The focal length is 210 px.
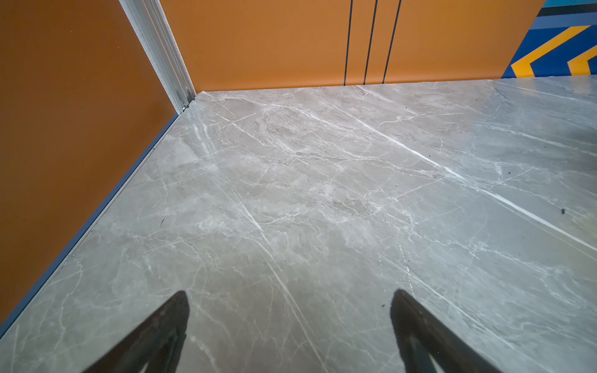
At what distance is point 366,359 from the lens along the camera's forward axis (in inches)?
5.30

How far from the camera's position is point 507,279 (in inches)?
6.17

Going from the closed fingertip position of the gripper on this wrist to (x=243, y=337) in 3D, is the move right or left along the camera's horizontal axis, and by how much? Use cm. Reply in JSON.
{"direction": "left", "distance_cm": 3.6}

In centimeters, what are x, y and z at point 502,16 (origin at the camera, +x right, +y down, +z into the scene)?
(32.4, -24.3, 32.3)

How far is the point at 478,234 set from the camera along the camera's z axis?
0.593 ft

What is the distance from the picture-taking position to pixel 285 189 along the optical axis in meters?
0.235

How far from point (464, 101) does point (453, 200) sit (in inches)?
7.77

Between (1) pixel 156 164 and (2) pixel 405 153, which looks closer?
(2) pixel 405 153

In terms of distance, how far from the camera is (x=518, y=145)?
0.802 feet

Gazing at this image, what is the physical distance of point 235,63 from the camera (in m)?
0.408

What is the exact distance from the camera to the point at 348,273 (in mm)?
171

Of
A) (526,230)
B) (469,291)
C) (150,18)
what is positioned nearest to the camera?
(469,291)

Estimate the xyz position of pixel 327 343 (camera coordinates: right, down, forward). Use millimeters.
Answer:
(23, 102, 142)

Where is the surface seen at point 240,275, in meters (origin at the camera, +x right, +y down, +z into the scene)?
(-0.045, 0.073, 0.177)

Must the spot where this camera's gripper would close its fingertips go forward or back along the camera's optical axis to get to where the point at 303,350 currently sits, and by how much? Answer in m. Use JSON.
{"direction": "forward", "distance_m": 0.046}

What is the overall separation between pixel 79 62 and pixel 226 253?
1.018 ft

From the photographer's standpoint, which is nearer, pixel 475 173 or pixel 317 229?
pixel 317 229

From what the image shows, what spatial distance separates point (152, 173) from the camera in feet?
0.896

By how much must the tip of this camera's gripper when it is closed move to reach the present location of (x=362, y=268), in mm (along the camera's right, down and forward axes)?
(56, 15, 77)

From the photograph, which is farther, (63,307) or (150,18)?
(150,18)

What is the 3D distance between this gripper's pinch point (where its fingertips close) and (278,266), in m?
0.087

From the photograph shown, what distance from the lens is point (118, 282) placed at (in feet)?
0.601

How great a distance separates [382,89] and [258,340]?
0.375 metres

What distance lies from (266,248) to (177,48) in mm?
408

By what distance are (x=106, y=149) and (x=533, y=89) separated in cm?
64.5

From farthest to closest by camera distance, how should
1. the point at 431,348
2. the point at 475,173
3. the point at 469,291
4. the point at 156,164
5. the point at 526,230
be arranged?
the point at 156,164 > the point at 475,173 > the point at 526,230 > the point at 469,291 > the point at 431,348

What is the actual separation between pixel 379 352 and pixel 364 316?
0.020m
